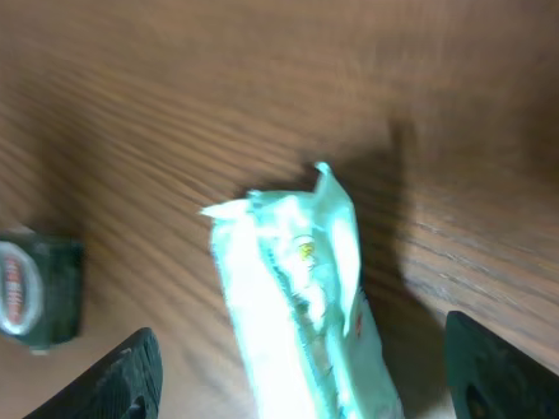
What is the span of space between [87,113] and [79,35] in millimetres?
48

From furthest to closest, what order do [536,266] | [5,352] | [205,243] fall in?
[5,352]
[205,243]
[536,266]

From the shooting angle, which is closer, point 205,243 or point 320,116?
point 320,116

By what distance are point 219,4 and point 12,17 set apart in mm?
181

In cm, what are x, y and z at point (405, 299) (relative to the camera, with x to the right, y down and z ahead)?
(4.7, 3.4, 15.4)

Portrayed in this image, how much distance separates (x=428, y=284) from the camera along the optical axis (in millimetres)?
149

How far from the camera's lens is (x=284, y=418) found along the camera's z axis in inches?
5.47

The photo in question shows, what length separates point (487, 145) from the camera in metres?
0.138

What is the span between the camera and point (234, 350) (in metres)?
0.195

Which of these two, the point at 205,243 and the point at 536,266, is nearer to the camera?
the point at 536,266

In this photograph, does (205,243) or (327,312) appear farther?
(205,243)

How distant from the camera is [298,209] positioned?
13.7 cm

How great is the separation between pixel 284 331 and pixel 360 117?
3.36 inches

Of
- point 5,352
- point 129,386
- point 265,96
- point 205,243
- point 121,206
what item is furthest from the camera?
point 5,352

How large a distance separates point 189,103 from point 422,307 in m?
0.142

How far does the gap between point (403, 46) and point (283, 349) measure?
0.116 m

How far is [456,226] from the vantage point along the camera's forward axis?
14.4 centimetres

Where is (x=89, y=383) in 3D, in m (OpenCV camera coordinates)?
(-0.032, 0.029, 0.070)

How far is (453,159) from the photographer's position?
14.4 cm

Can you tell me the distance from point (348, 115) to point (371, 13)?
39mm

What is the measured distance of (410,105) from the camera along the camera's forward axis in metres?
0.150

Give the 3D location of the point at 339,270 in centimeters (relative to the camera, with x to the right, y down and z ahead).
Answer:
(2.0, 2.0, 13.5)

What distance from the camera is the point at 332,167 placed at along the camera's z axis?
16.7cm
